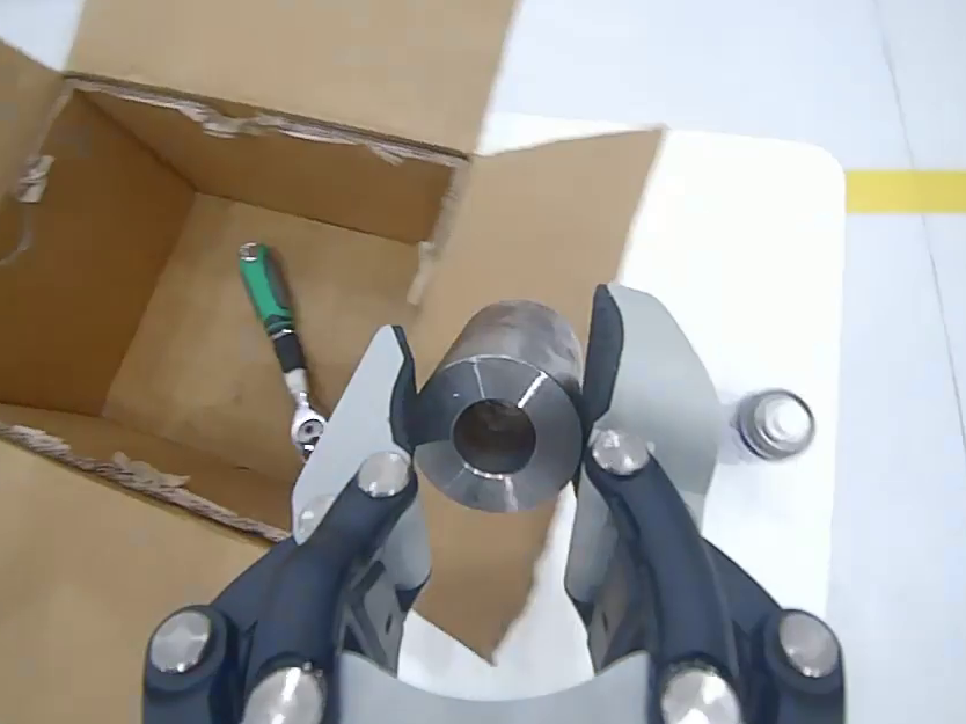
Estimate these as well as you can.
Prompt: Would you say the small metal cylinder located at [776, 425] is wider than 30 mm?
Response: Yep.

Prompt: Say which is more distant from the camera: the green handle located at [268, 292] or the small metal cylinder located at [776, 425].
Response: green handle

